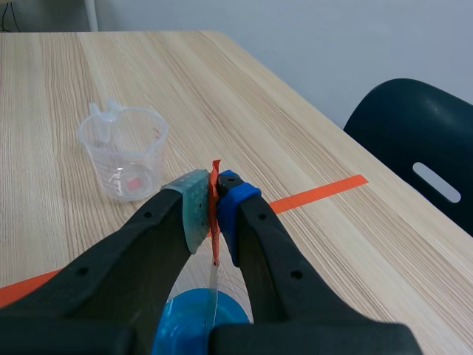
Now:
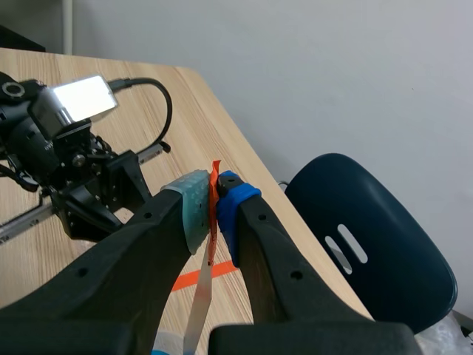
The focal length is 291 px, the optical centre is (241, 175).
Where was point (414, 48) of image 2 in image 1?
out of view
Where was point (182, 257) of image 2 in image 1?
on the gripper
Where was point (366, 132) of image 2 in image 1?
[426, 66]
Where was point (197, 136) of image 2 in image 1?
[232, 86]
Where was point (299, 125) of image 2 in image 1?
[344, 76]
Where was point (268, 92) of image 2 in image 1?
[303, 46]
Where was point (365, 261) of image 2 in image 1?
[457, 200]
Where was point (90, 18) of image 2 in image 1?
[112, 14]
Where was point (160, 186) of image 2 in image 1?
[196, 132]
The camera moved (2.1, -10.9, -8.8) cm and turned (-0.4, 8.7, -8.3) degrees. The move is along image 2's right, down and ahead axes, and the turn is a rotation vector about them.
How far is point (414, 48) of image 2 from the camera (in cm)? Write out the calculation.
Same point in image 1: out of view, so can't triangulate
Depth by eye: about 83.1 cm
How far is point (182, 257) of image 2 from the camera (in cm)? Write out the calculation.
Same point in image 1: it moves with the camera, so can't triangulate
Depth by eye: about 10.3 cm
